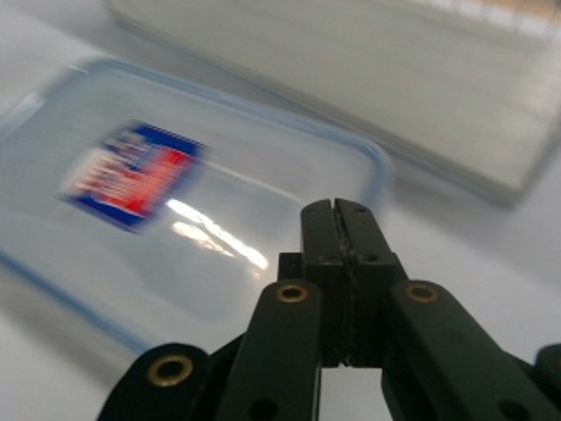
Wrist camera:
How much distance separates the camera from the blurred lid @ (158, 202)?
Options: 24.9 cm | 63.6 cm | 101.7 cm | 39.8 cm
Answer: 24.9 cm
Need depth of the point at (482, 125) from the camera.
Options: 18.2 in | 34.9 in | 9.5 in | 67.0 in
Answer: 9.5 in
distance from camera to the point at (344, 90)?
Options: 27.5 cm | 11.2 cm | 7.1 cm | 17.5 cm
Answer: 27.5 cm
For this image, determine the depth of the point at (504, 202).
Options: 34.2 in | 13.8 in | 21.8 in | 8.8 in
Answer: 8.8 in
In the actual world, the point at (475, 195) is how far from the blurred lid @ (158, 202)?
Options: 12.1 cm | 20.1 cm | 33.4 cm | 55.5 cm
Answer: 20.1 cm
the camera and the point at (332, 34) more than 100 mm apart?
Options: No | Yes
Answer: Yes
